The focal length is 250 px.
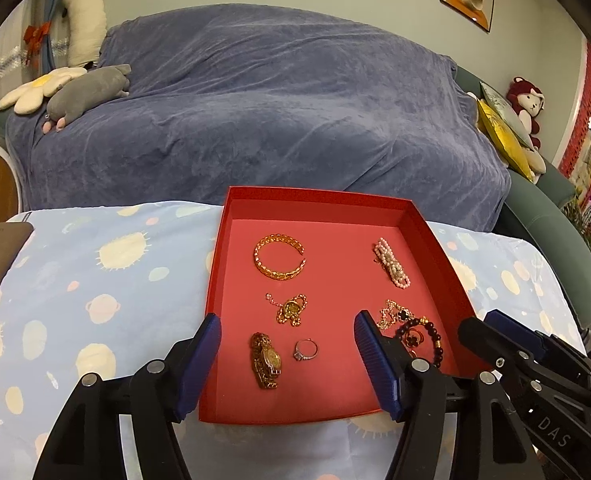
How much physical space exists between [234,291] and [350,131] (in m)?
0.651

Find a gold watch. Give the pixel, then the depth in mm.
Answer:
[265,360], 172 mm

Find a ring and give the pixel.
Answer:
(306, 350)

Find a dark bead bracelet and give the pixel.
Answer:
[427, 338]

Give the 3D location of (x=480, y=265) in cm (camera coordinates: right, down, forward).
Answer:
(30.6, 3.6, 32.4)

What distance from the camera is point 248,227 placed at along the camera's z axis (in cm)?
29.9

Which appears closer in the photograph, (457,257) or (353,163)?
(457,257)

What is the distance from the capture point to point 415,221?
0.984ft

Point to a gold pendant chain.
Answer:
(289, 309)

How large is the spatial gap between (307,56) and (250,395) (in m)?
1.169

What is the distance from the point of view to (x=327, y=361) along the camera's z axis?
0.638ft

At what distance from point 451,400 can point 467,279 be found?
306 millimetres

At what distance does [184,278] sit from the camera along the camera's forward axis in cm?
23.1

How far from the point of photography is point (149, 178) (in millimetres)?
669

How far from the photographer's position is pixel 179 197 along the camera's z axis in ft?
2.356

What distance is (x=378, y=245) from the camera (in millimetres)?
292

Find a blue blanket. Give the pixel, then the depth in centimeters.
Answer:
(267, 107), 70.2 centimeters

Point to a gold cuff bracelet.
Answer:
(279, 257)

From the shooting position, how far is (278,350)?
19.6 centimetres

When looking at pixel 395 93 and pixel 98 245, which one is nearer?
pixel 98 245

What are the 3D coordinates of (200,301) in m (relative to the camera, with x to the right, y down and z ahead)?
(-0.089, 0.057, 0.216)

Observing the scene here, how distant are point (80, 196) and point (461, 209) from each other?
4.775 ft
